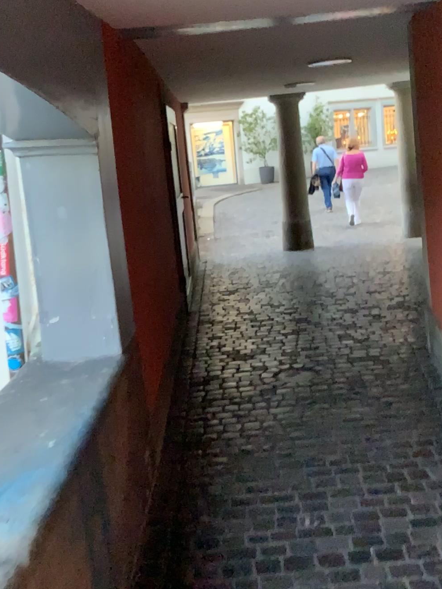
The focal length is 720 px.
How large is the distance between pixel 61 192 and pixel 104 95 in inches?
17.0

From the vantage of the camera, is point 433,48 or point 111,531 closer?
point 111,531

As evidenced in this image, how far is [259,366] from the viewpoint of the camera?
467 cm

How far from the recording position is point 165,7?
8.84ft

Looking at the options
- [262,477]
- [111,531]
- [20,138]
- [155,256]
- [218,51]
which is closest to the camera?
[111,531]

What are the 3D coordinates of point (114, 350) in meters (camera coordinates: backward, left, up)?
(-2.79, 0.41, -0.21)

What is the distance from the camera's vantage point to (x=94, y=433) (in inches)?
85.7

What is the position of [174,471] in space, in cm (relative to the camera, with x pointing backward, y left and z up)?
(-325, 20, -78)

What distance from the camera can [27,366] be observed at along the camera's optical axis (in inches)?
113

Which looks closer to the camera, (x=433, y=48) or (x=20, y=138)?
(x=20, y=138)

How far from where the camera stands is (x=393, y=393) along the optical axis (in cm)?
395

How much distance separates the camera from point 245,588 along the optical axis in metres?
2.35

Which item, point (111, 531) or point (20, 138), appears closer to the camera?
point (111, 531)

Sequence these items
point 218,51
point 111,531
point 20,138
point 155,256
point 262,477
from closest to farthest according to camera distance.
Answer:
point 111,531, point 20,138, point 262,477, point 155,256, point 218,51

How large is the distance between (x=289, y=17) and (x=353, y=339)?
251 cm

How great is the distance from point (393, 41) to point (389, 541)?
8.64 ft

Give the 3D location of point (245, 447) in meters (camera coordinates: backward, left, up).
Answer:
(-3.44, -0.12, -0.72)

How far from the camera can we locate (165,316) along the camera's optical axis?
4.12 metres

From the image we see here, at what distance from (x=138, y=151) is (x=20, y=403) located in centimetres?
177

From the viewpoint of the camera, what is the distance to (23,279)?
279 cm

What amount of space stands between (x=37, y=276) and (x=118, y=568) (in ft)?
3.59

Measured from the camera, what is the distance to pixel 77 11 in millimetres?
2532

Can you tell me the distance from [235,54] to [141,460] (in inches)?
100
